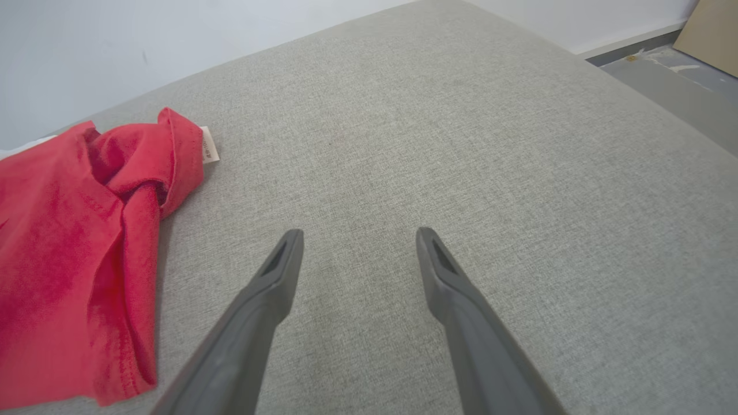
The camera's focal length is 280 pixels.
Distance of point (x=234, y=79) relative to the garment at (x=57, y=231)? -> 0.213 m
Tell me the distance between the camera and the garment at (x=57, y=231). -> 0.155 m
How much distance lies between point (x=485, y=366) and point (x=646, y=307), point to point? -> 0.120 m
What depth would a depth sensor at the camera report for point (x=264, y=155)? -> 0.209 m
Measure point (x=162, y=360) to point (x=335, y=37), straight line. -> 0.346 m
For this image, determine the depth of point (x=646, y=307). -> 0.127 m
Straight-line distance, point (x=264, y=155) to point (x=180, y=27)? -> 0.412 m
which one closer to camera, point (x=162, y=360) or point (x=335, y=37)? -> point (x=162, y=360)
